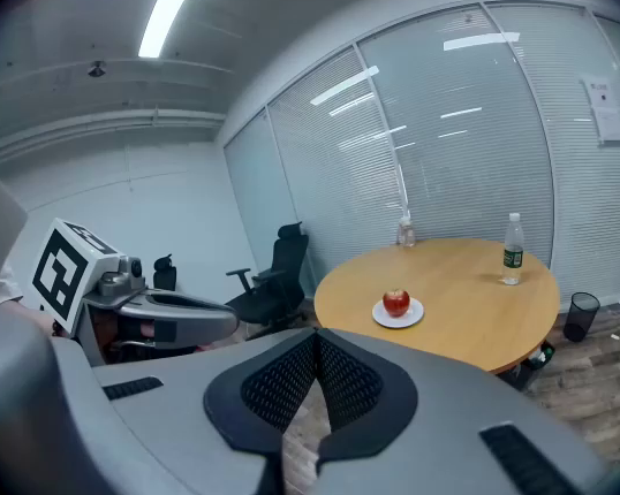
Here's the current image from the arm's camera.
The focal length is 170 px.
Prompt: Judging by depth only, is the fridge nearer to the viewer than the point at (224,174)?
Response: I'd need a view that shows the fridge, and this one doesn't.

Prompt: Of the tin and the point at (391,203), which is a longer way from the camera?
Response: I don't see the tin anywhere in the frame.

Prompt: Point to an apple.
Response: (398,301)

